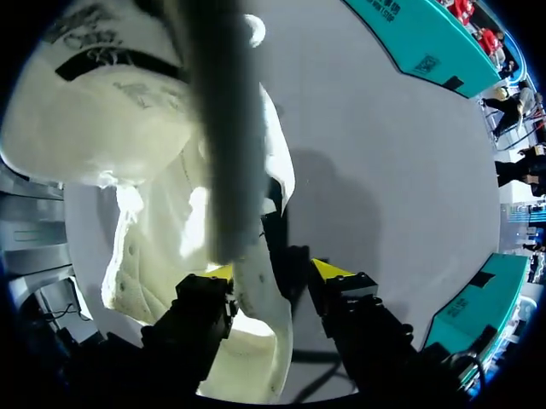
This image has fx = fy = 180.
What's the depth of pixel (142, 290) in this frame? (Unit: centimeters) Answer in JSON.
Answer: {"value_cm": 15}
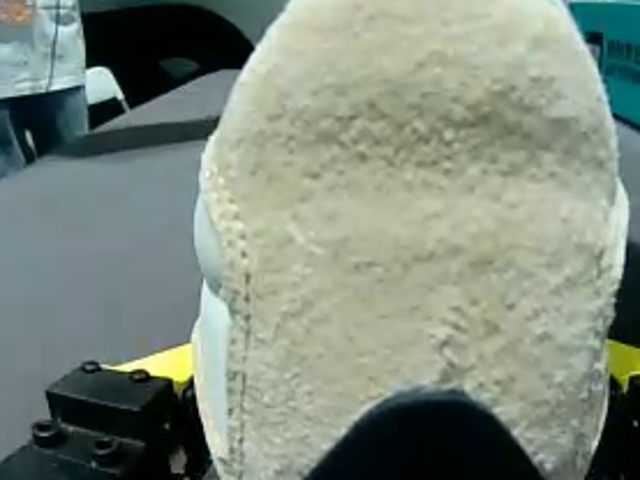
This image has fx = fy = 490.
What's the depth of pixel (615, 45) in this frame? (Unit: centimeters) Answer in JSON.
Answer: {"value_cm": 46}
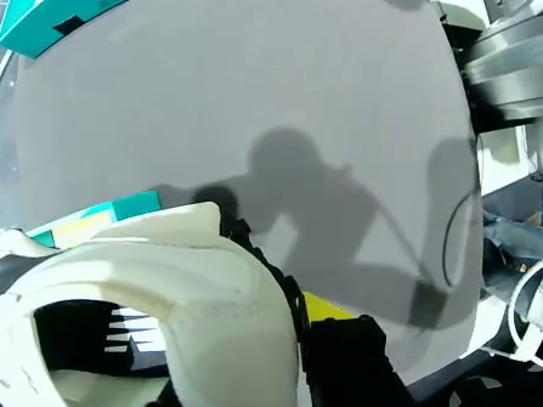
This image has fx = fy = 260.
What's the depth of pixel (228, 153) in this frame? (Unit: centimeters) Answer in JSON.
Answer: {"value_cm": 39}
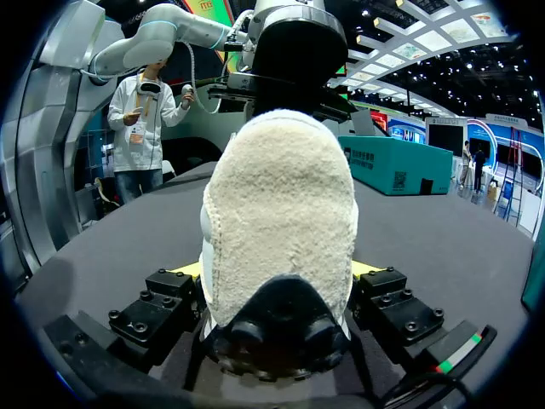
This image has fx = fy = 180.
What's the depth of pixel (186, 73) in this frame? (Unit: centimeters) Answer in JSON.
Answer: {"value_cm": 309}
